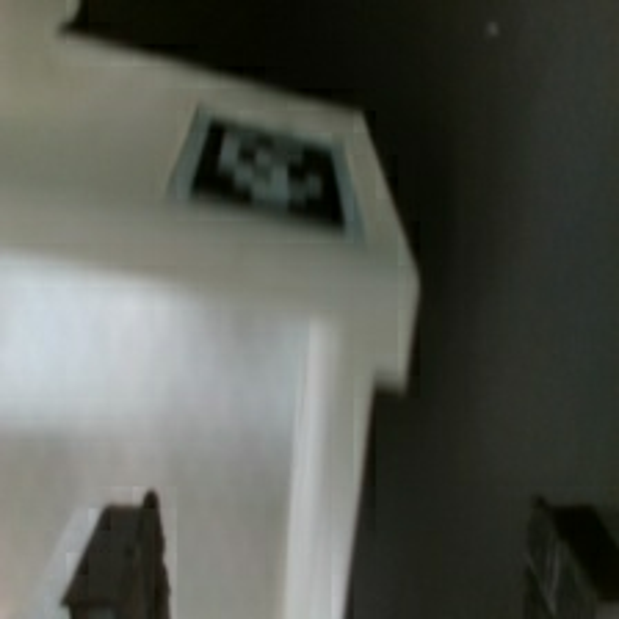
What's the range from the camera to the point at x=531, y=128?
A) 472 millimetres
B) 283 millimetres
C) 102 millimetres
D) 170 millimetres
C) 102 millimetres
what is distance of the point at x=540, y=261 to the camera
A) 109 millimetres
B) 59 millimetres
A) 109 millimetres
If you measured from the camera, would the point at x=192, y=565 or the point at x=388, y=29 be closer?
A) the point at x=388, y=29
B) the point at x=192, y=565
A) the point at x=388, y=29
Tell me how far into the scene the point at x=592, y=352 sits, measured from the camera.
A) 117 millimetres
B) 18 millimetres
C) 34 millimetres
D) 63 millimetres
A) 117 millimetres
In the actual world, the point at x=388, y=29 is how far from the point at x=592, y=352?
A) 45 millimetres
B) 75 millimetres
B) 75 millimetres
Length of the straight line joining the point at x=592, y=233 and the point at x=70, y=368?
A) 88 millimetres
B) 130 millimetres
B) 130 millimetres
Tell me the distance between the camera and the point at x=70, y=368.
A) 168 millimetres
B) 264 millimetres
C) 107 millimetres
C) 107 millimetres
